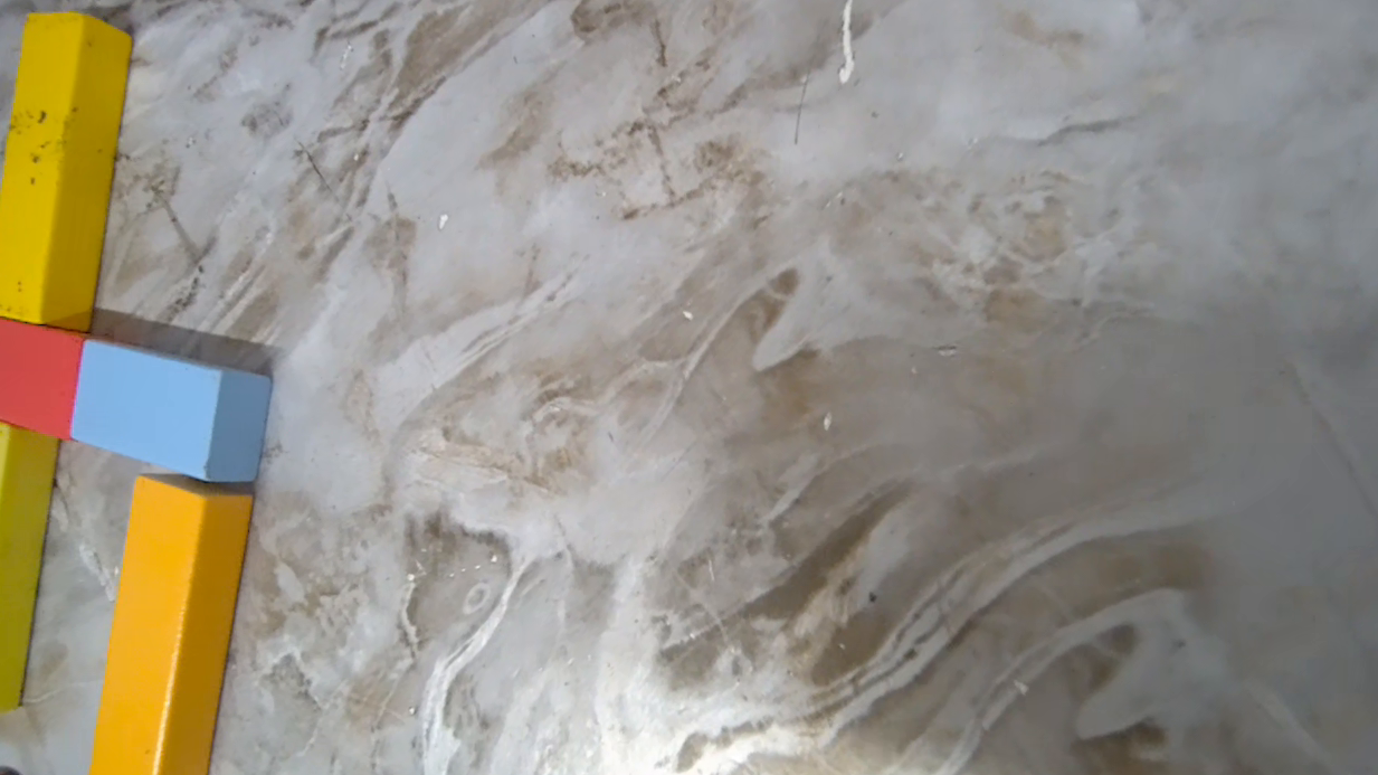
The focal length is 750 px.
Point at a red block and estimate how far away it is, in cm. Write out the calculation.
Pixel: (19, 360)
Opposite edges: (9, 422), (30, 324)
Apparent size = sqrt((30 - 9)**2 + (422 - 324)**2) = 100 px
Actual size ~ 2.9 cm
Depth = focal length * actual size / apparent size = 750 * 2.9 / 100 = 21.8 cm
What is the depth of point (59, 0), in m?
0.26
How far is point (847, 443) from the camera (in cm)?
15.8
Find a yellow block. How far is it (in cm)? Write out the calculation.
Pixel: (183, 550)
Opposite edges: (108, 648), (223, 667)
Apparent size = sqrt((223 - 108)**2 + (667 - 648)**2) = 117 px
Actual size ~ 3.2 cm
Depth = focal length * actual size / apparent size = 750 * 3.2 / 117 = 20.5 cm
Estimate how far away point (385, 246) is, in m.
0.20
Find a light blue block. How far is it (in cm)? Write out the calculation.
Pixel: (168, 410)
Opposite edges: (158, 468), (181, 360)
Apparent size = sqrt((181 - 158)**2 + (468 - 360)**2) = 110 px
Actual size ~ 2.9 cm
Depth = focal length * actual size / apparent size = 750 * 2.9 / 110 = 19.8 cm
